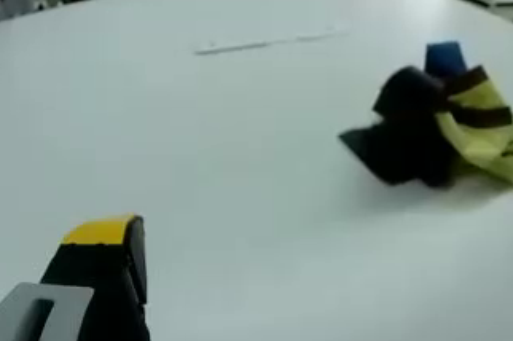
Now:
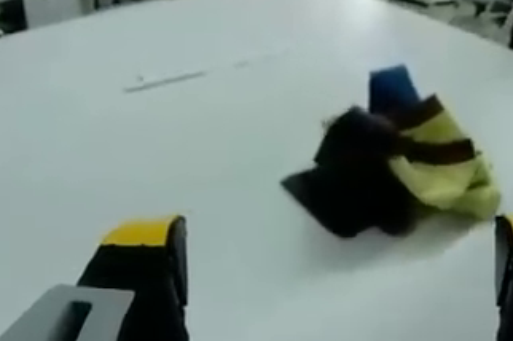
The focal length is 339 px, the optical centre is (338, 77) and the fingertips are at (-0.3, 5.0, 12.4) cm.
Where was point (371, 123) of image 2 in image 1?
[424, 82]
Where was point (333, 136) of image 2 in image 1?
[391, 88]
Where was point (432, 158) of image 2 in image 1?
[475, 121]
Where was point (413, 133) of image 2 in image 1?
[460, 98]
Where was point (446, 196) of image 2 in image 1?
[485, 156]
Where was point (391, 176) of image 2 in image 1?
[437, 129]
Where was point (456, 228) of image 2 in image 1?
[491, 189]
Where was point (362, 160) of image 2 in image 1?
[413, 112]
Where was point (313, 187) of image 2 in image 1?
[367, 139]
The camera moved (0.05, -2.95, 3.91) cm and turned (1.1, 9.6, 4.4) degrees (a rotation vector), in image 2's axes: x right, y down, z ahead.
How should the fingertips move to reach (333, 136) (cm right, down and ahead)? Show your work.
Same point in image 1: (391, 88)
Lens distortion: small
Corrected for the turn = (391, 88) rotated by (-1.1, -9.6, -4.4) degrees = (335, 92)
Parallax in y = 92 − 136 = -44 px
Pixels from centre = 92 − 77 = 15 px
Depth = (focal length × move down − pixels from centre × move ahead) ÷ parallax = (339 × (-2.95) − 15 × 3.91) ÷ (-44) = (-1000.05 − 58.65) ÷ (-44) = -1058.7 ÷ (-44) = 24.1 cm
Right of the camera = (x − centre x) × depth ÷ focal length = (333 − 338) × 24.1 ÷ 339 = -0.4 cm
Down from the camera = (y − centre y) × depth ÷ focal length = (136 − 77) × 24.1 ÷ 339 = 4.2 cm
From the fingertips = (right, down, depth) − fingertips = (-0.4, 4.2, 24.1) − (-0.3, 5.0, 12.4) = (-0.1, -0.8, 11.7) cm
Between the fingers? no
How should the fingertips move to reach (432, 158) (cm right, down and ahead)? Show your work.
Same point in image 1: (475, 121)
Lens distortion: small
Corrected for the turn = (475, 121) rotated by (-1.1, -9.6, -4.4) degrees = (416, 117)
Parallax in y = 117 − 158 = -41 px
Pixels from centre = 117 − 77 = 40 px
Depth = (focal length × move down − pixels from centre × move ahead) ÷ parallax = (339 × (-2.95) − 40 × 3.91) ÷ (-41) = (-1000.05 − 156.4) ÷ (-41) = -1156.45 ÷ (-41) = 28.2 cm
Right of the camera ≈ 8.2 cm
Down from the camera ≈ 7.1 cm
From the fingertips = (right, down, depth) − fingertips = (8.2, 7.1, 28.2) − (-0.3, 5.0, 12.4) = (8.5, 2.1, 15.8) cm
Between the fingers? no
